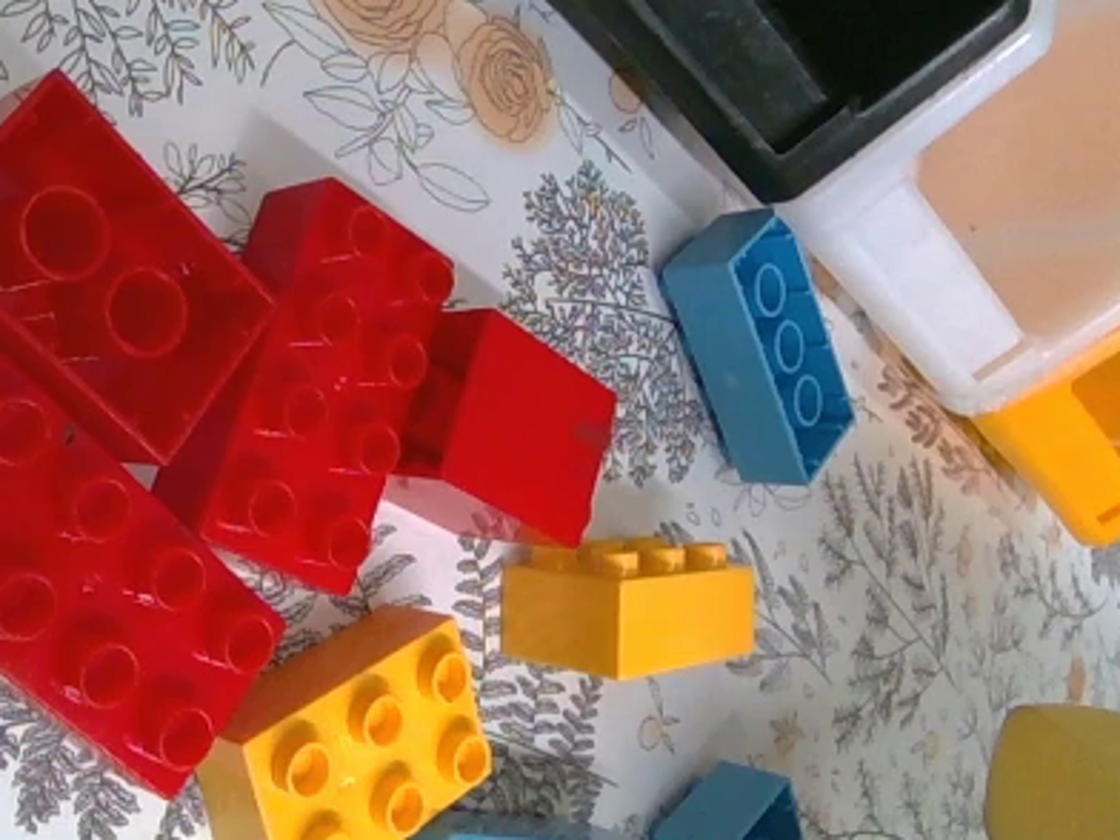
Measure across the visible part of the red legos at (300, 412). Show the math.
True span ≈ 6.1 cm
Edge pixels: (246, 559), (376, 208)
Span in the image = sqrt((376 - 246)^2 + (559 - 208)^2) = 374 px
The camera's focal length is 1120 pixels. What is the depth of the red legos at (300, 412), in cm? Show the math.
Distance from the camera = focal length * true span / span in the image = 1120 * 6.1 / 374 = 18.3 cm
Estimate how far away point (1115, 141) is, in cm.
33.7
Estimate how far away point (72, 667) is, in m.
0.149
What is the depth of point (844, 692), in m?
0.334
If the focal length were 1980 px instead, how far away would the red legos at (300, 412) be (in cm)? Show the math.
Distance from the camera = focal length * true span / span in the image = 1980 * 6.1 / 374 = 32.3 cm
